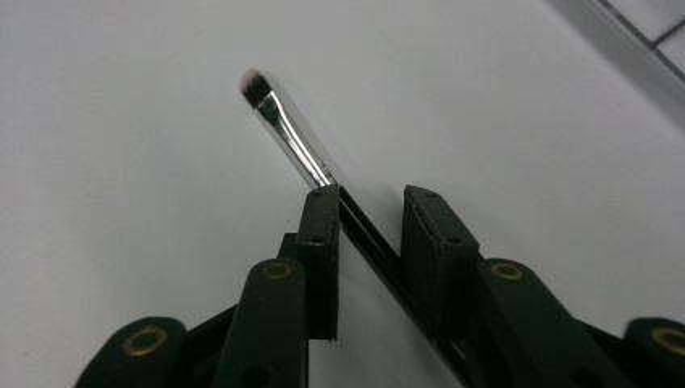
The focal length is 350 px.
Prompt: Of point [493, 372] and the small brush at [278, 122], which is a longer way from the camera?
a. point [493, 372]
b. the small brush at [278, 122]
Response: b. the small brush at [278, 122]

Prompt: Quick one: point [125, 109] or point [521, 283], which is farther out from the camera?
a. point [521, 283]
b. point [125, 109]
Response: b. point [125, 109]

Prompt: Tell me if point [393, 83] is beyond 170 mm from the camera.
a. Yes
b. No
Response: b. No

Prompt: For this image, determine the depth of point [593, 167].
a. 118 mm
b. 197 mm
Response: a. 118 mm

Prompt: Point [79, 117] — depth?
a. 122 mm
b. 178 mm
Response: a. 122 mm

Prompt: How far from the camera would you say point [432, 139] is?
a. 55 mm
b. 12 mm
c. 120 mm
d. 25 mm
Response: c. 120 mm

